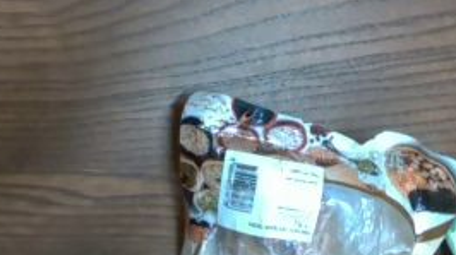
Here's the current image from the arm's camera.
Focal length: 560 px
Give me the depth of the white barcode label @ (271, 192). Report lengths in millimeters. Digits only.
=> 270
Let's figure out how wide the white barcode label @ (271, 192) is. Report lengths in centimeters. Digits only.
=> 4.8
